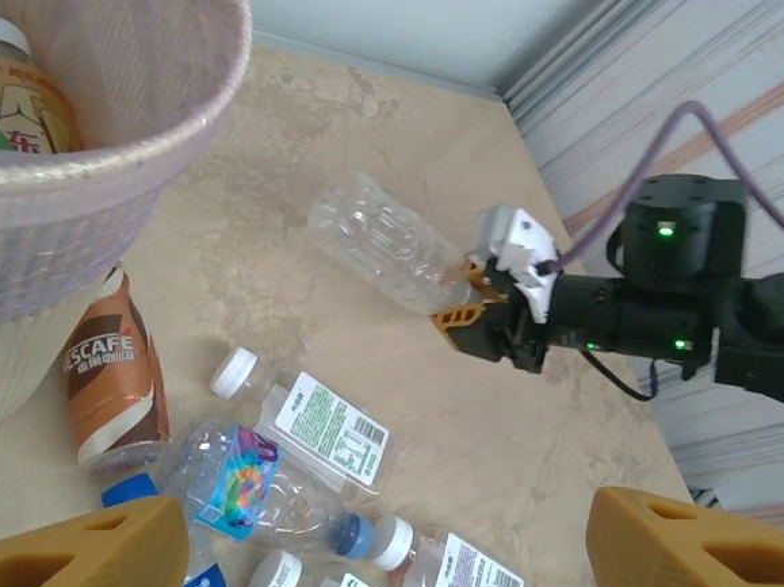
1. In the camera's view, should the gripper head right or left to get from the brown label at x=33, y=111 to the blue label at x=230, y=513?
right
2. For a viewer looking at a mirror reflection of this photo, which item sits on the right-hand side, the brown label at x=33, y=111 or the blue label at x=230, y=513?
the brown label
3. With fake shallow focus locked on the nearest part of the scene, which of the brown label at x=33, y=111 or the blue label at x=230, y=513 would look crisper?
the brown label
